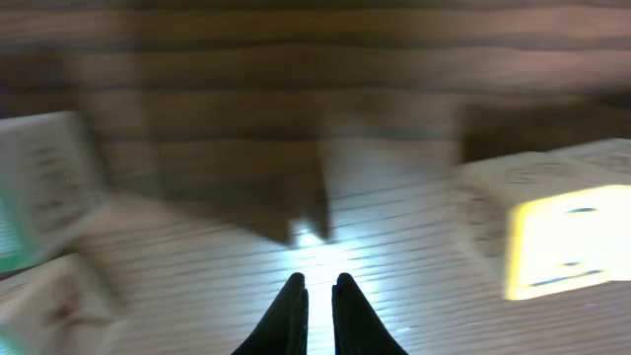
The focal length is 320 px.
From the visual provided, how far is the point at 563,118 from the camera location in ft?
0.333

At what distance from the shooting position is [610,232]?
8.0cm

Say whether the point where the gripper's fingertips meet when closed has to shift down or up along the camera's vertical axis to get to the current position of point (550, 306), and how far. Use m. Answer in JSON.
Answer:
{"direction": "down", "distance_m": 0.018}

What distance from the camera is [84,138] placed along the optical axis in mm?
89

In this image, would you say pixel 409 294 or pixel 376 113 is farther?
pixel 409 294

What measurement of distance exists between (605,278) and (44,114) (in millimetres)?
156

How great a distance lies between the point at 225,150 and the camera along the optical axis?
9.4 centimetres

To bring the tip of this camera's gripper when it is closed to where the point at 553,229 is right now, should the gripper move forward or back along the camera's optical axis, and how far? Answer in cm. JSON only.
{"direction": "back", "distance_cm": 1.7}

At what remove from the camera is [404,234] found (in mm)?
110

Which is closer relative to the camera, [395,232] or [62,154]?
[62,154]

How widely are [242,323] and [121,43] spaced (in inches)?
3.82

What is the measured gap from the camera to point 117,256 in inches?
4.02

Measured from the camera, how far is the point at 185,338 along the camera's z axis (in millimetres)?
116

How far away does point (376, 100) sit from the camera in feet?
0.307

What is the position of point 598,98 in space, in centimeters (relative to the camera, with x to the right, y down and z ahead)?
(8.9, -2.5, 10.0)

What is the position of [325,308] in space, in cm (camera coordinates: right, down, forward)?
(0.3, 4.8, 11.7)

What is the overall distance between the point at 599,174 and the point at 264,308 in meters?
0.109

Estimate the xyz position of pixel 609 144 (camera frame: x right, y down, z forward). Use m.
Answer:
(0.097, -0.011, 0.105)

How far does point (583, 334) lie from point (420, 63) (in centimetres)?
13.8

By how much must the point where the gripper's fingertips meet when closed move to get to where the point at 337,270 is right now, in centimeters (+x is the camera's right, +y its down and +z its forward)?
(0.8, -0.1, 1.7)

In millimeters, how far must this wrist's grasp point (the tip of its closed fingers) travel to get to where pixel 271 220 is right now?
26

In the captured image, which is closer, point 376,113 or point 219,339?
point 376,113

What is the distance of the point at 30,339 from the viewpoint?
0.081 meters

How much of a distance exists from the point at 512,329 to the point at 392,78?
115mm
